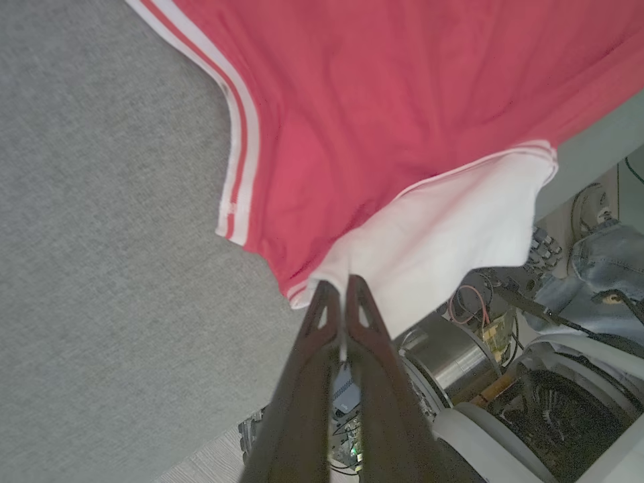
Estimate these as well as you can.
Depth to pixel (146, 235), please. about 170 mm
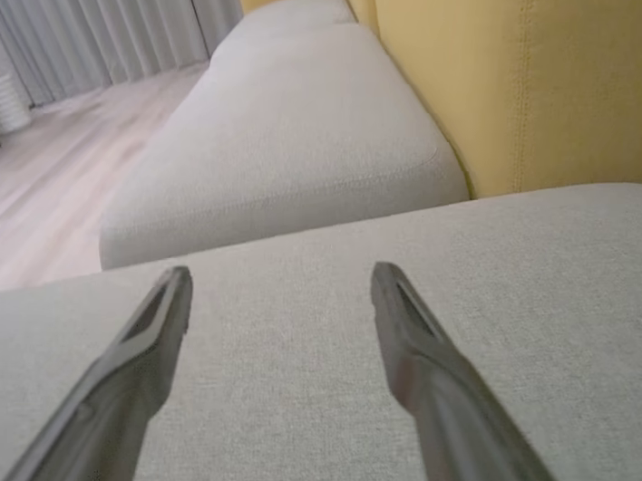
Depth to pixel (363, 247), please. about 412 mm
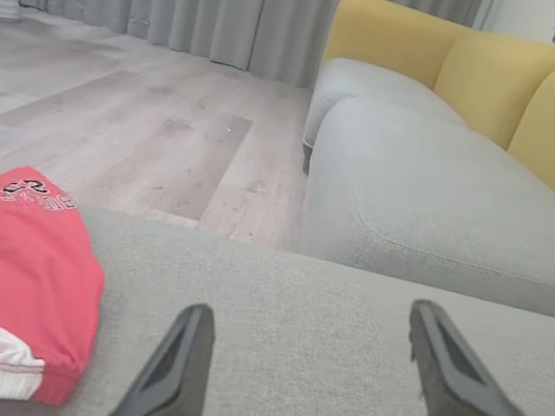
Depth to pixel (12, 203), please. about 385 mm
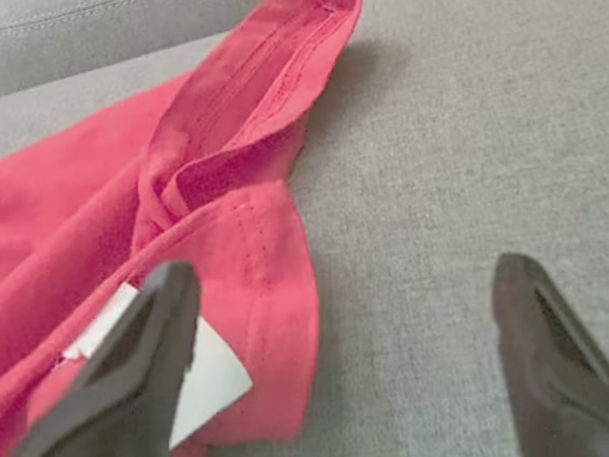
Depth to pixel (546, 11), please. about 304 mm
